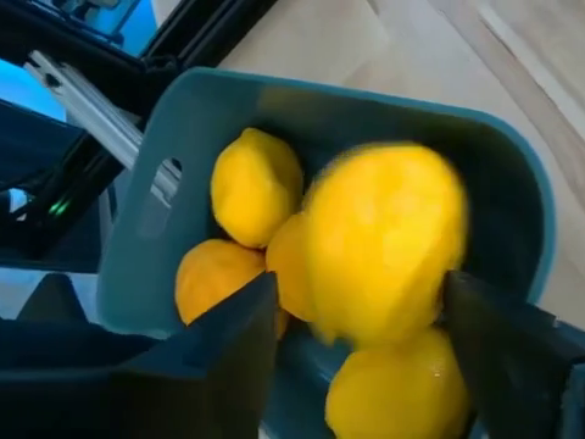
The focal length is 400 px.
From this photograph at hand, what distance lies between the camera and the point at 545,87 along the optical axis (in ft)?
0.543

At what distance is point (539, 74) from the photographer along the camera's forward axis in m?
0.168

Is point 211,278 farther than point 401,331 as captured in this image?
Yes

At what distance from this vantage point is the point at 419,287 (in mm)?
106

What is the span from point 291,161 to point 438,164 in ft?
0.380

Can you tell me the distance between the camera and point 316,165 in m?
0.228

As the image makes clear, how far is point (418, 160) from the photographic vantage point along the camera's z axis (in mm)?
113

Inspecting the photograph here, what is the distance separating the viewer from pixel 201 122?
225 millimetres

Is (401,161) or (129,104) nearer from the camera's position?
(401,161)

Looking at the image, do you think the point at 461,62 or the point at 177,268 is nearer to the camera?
the point at 461,62

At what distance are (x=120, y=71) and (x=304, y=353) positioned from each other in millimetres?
252

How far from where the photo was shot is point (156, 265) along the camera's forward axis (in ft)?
0.795

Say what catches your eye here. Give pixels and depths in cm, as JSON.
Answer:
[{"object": "lemon", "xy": [385, 255], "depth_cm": 10.5}]

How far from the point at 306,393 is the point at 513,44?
199 millimetres

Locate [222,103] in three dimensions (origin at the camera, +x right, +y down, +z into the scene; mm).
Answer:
(-36, -61, 213)

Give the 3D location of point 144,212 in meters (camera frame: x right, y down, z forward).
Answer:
(-0.084, -0.004, 0.236)

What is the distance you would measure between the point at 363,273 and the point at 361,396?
5.8 cm

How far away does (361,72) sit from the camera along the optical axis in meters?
0.236
